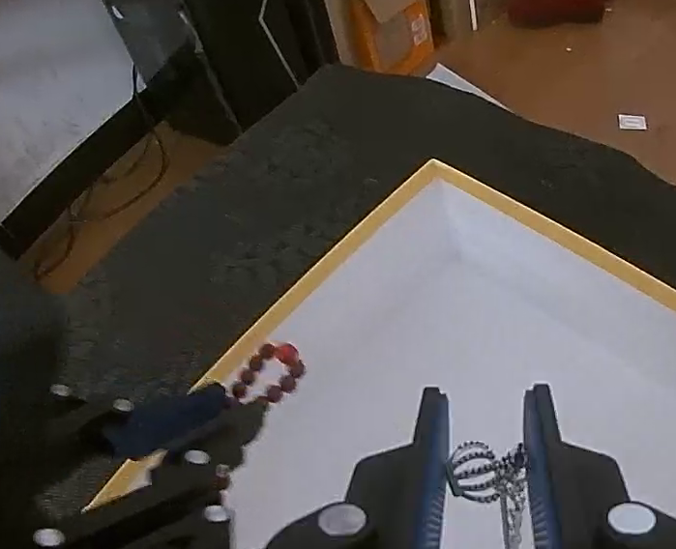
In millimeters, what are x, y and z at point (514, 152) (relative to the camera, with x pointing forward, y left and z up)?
(502, -155, 110)

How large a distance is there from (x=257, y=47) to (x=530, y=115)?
22.49 inches

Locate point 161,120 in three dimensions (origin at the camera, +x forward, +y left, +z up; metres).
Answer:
(1.443, 0.466, 0.382)

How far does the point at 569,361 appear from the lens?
0.369 m

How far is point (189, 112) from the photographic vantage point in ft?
4.213

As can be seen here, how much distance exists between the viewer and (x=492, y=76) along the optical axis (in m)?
1.243

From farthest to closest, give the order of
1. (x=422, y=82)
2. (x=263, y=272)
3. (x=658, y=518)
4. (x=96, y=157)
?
(x=96, y=157), (x=422, y=82), (x=263, y=272), (x=658, y=518)

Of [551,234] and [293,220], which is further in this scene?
[293,220]

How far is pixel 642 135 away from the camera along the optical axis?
41.10 inches

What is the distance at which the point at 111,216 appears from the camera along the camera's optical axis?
1.312m

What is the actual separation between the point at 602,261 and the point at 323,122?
36.0 cm

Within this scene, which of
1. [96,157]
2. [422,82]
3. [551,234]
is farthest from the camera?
[96,157]

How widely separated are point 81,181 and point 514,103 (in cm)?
104.8

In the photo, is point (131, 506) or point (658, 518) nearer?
point (658, 518)

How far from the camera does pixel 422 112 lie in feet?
1.839

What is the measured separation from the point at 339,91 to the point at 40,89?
3.039 feet

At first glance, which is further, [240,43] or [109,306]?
[240,43]

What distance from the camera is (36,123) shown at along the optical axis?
122.3 centimetres

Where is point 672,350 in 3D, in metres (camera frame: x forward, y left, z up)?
(0.298, -0.189, -0.045)

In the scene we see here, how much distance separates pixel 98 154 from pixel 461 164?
114.4 centimetres

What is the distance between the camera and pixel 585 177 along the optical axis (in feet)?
1.528

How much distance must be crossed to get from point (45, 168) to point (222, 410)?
51.29 inches

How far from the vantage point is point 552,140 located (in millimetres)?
500
